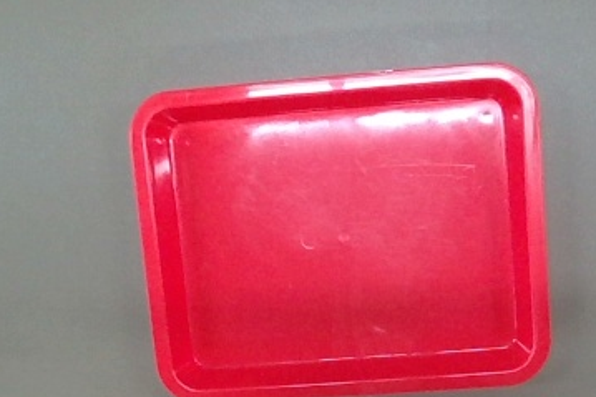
the red tray breadth ... 33 cm
